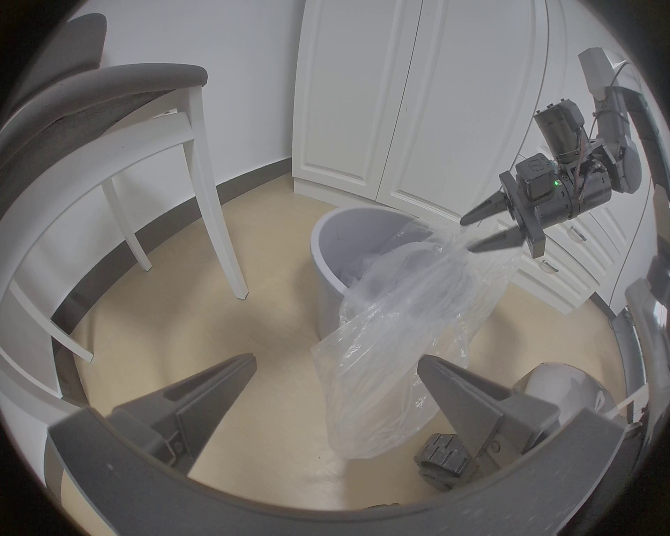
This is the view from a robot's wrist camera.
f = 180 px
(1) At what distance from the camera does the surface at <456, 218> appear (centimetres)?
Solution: Around 57.4 centimetres.
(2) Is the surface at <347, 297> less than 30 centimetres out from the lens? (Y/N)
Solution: Y
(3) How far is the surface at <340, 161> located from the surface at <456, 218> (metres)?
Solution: 0.486 metres or so.
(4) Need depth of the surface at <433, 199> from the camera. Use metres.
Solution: Its depth is about 0.575 metres.
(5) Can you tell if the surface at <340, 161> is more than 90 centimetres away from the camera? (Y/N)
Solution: N
